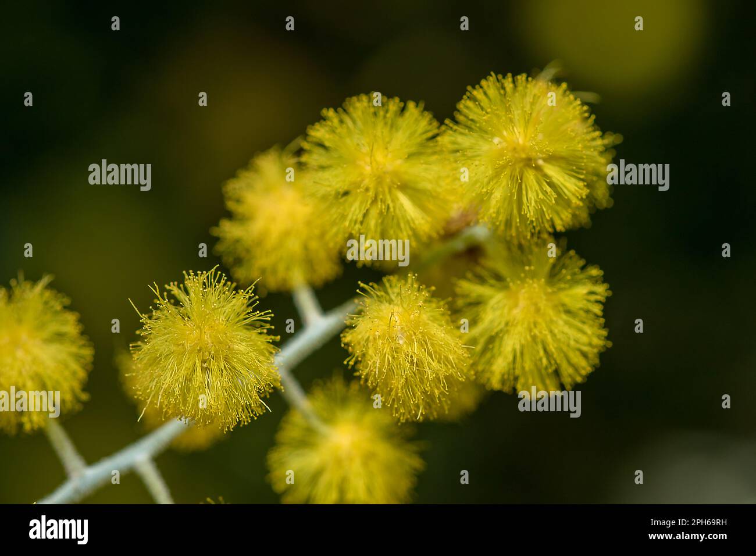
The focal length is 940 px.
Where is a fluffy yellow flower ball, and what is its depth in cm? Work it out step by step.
Position in the image: (528, 156)
Edge pixels: (465, 93), (589, 218)
Span in pixels = √((589 − 465)² + (218 − 93)²) = 176 px
Physical span ≈ 1.2 cm
Depth = focal length × physical span / span in pixels = 940 × 1.2 / 176 = 6.4 cm
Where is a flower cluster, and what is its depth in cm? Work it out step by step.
Position in the image: (395, 320)
Edge pixels: (4, 429), (607, 188)
Span in pixels = √((607 − 4)² + (429 − 188)²) = 649 px
Physical span ≈ 4.7 cm
Depth = focal length × physical span / span in pixels = 940 × 4.7 / 649 = 6.8 cm
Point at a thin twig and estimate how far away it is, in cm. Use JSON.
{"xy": [64, 448], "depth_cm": 7.1}
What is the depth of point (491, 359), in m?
0.07
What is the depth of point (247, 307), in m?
0.06
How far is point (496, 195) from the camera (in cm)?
6.3
